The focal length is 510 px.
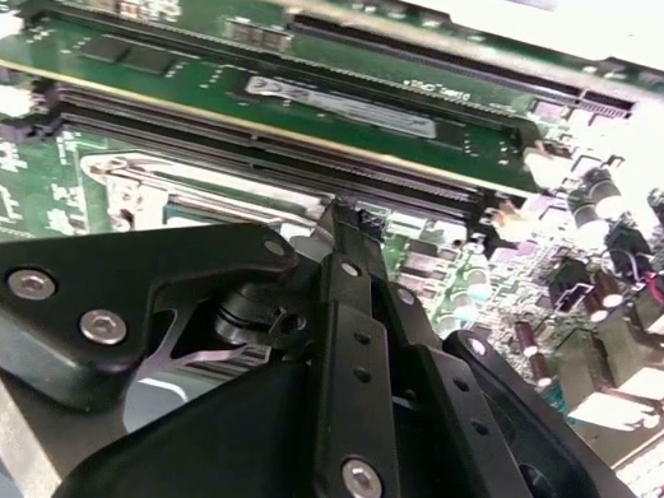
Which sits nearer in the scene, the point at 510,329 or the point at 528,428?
the point at 528,428

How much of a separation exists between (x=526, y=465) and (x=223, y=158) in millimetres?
117

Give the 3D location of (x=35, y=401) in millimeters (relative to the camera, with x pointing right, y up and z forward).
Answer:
(-40, -21, 66)

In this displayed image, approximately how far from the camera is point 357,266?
126 millimetres

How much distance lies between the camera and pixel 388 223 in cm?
17.2

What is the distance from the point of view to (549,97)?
0.130 metres

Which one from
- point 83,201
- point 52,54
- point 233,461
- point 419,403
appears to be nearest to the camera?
point 233,461

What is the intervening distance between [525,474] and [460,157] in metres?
0.071

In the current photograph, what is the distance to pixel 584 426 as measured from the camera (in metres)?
0.212

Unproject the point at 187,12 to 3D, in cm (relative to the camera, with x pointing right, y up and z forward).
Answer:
(-3.8, 6.2, 13.3)

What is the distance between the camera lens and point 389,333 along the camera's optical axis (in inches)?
4.38

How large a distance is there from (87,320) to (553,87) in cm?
11.7

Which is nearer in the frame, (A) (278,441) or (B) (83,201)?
(A) (278,441)

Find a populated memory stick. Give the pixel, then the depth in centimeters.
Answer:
[286, 97], 12.5 centimeters

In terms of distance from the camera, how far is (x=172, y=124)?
0.152 metres

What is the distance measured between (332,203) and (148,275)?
0.083 m

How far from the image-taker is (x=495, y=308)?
0.193 metres

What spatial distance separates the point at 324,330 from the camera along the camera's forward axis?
0.294 ft
